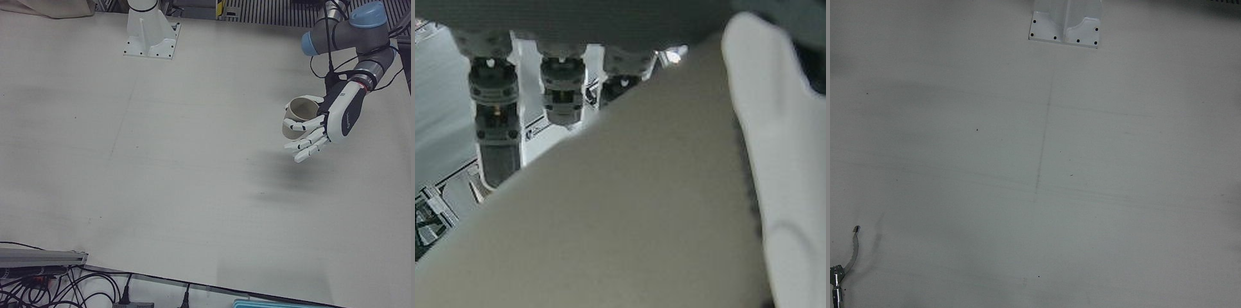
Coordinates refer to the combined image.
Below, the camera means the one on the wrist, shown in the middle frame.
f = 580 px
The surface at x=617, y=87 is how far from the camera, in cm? 18.9 cm
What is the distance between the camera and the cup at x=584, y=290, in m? 0.108 m
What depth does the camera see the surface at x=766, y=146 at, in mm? 83 mm
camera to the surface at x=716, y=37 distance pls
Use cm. 10.6 cm
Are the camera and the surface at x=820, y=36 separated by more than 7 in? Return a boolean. false
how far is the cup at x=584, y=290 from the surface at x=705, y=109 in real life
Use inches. 1.6 in
